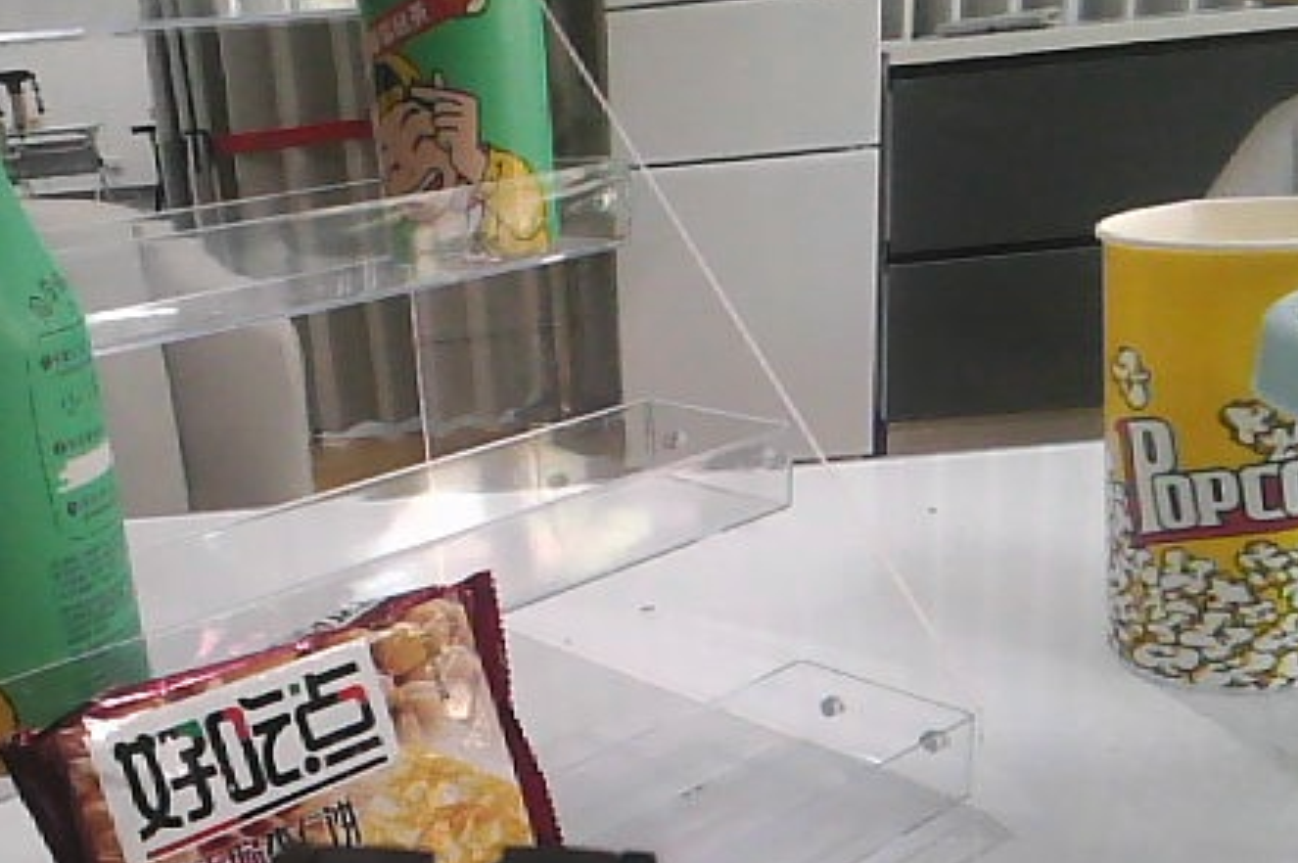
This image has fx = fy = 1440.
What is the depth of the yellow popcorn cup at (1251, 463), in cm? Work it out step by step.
Physical span ≈ 19.7 cm
Endpoints: (1251, 201), (1251, 688)
Span in pixels = 688 - 201 = 487 px
Distance from the camera = focal length × physical span / span in pixels = 1440 × 19.7 / 487 = 58.3 cm
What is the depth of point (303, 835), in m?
0.367
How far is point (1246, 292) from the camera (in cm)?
50.6
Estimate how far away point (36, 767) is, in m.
0.340
